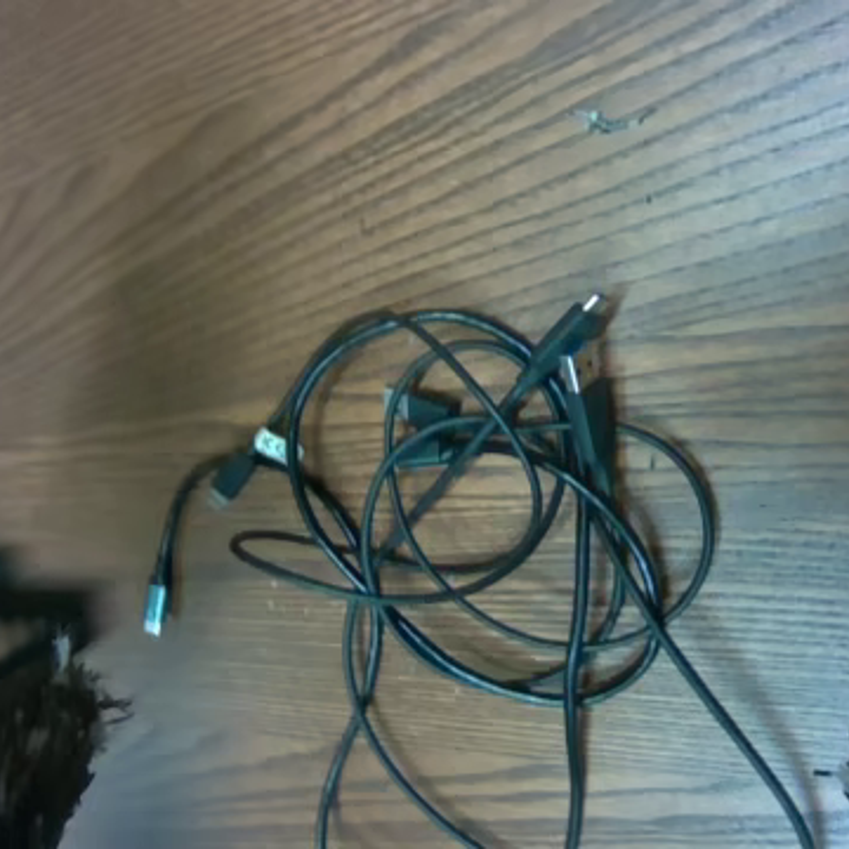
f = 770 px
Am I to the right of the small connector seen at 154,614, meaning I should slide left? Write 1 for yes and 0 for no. 1
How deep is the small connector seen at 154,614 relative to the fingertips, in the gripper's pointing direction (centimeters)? Still 23.2 centimeters.
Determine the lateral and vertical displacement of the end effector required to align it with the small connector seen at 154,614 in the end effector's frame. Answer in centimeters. Move 16.7 centimeters left and 17.3 centimeters down.
